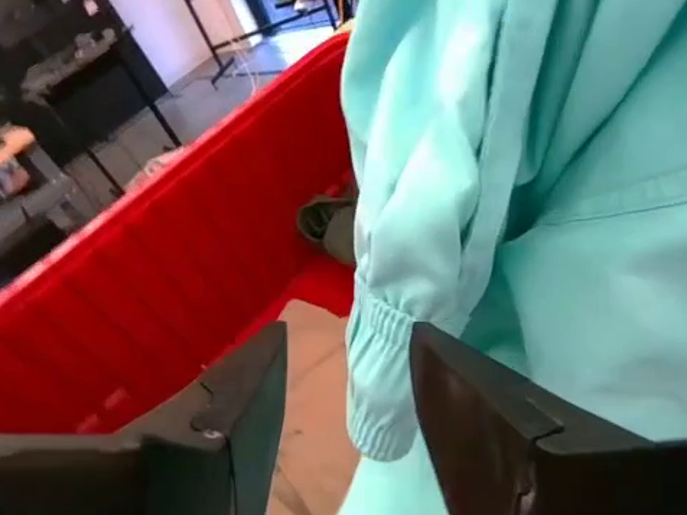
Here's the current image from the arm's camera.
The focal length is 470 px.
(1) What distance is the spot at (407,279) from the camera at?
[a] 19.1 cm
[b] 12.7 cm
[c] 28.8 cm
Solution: [b] 12.7 cm
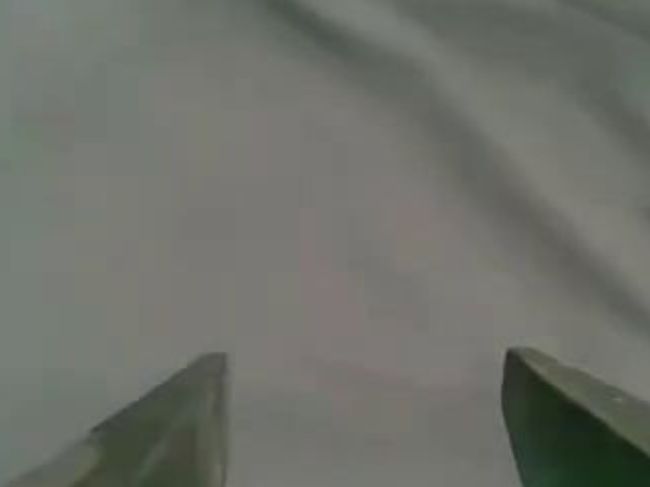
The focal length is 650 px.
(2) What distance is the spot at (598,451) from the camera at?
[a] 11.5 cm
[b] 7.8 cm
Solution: [b] 7.8 cm
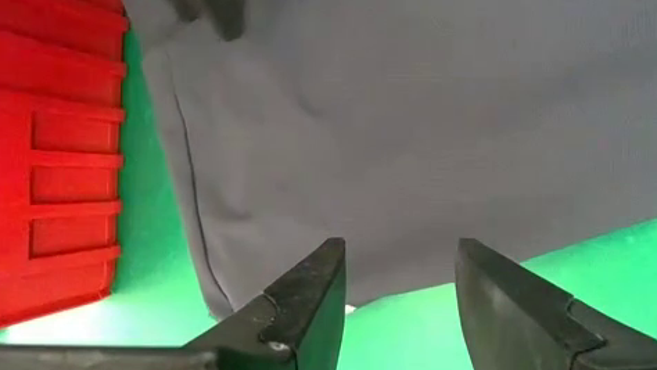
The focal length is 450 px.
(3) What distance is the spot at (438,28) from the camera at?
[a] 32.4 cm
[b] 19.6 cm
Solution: [b] 19.6 cm
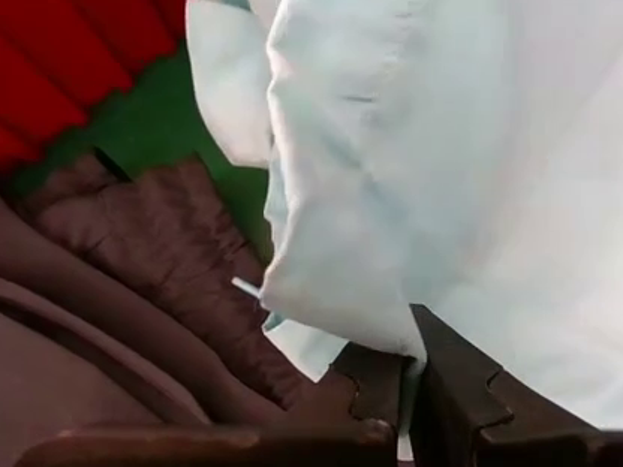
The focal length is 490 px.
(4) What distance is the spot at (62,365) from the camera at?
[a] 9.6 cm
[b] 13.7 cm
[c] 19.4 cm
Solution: [c] 19.4 cm
